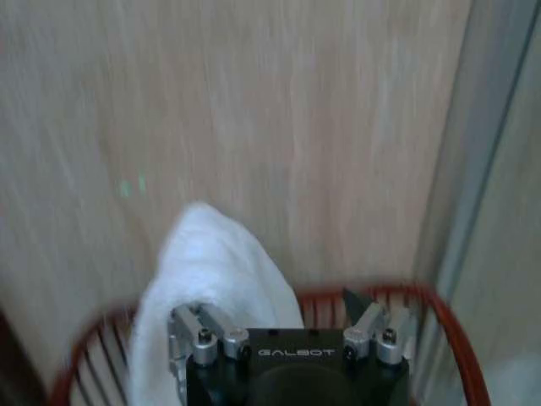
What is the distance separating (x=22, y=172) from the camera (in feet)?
0.740

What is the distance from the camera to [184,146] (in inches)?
9.29

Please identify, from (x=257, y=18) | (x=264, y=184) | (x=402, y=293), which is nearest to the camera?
(x=257, y=18)

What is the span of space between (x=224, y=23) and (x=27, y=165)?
184 millimetres

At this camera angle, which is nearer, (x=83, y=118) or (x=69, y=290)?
(x=83, y=118)

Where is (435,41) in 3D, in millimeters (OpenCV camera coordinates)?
(135, -106, 231)

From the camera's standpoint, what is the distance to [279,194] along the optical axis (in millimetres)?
266

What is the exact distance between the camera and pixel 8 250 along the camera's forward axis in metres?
0.252

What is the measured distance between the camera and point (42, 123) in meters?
0.213

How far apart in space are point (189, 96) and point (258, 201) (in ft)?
0.308

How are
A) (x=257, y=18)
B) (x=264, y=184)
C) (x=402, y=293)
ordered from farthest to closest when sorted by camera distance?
(x=402, y=293), (x=264, y=184), (x=257, y=18)

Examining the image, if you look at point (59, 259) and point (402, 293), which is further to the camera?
point (402, 293)

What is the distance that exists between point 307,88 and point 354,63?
0.042 metres

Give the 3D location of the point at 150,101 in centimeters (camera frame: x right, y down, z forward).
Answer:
(-10.0, -6.4, 21.8)

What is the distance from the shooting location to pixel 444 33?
9.03 inches

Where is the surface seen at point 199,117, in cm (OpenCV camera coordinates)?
(-6.3, -5.6, 22.8)

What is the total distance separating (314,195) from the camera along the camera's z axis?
0.273 meters

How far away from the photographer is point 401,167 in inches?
10.80

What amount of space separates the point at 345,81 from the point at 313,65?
0.101ft

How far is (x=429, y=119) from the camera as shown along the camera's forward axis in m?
0.259

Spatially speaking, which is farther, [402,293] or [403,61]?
[402,293]

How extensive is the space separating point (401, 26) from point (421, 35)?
0.065 ft

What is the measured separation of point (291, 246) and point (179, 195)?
11.9 centimetres
